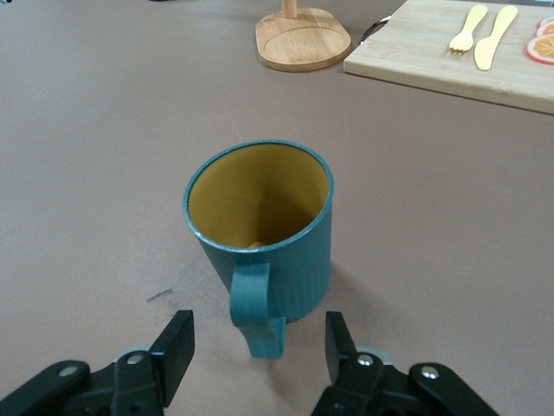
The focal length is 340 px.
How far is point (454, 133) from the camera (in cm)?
33.9
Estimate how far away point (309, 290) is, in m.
0.21
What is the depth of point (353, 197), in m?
0.30
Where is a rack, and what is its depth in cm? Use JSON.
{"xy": [303, 37], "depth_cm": 51.2}
